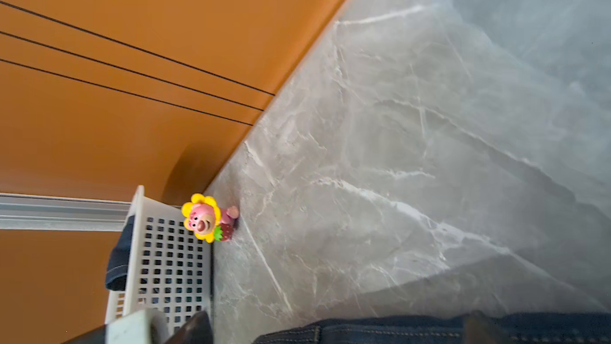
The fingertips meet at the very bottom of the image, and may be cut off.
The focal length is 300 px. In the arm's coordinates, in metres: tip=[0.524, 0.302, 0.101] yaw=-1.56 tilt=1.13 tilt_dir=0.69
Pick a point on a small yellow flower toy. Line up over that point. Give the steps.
Small yellow flower toy: at (202, 217)
Going straight down, the gripper lands at: (469, 302)
Error right in the image ≈ -0.307 m
Error up in the image ≈ 0.065 m
Image right, in the arm's axes = (cos(yaw), sin(yaw)) = (cos(-1.56), sin(-1.56)) = (0.011, -1.000)
Image up, in the arm's axes = (-sin(yaw), cos(yaw)) = (1.000, 0.011)
Move = error right × image right + error up × image up = -0.307 × (0.011, -1.000) + 0.065 × (1.000, 0.011) = (0.062, 0.308) m
New position = tip + move = (0.524, 0.302) + (0.062, 0.308) = (0.586, 0.610) m
Distance to move = √(0.062² + 0.308²) = 0.314 m
Lined up before moving (within 0.02 m)? 0.314 ≥ 0.02, so no
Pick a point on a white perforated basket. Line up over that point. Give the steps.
White perforated basket: at (166, 256)
Going straight down, the gripper lands at: (469, 302)
Error right in the image ≈ -0.366 m
Error up in the image ≈ 0.022 m
Image right, in the arm's axes = (cos(yaw), sin(yaw)) = (cos(-1.56), sin(-1.56)) = (0.011, -1.000)
Image up, in the arm's axes = (-sin(yaw), cos(yaw)) = (1.000, 0.011)
Move = error right × image right + error up × image up = -0.366 × (0.011, -1.000) + 0.022 × (1.000, 0.011) = (0.018, 0.366) m
New position = tip + move = (0.524, 0.302) + (0.018, 0.366) = (0.542, 0.668) m
Distance to move = √(0.018² + 0.366²) = 0.366 m
Lined up before moving (within 0.02 m)? 0.366 ≥ 0.02, so no
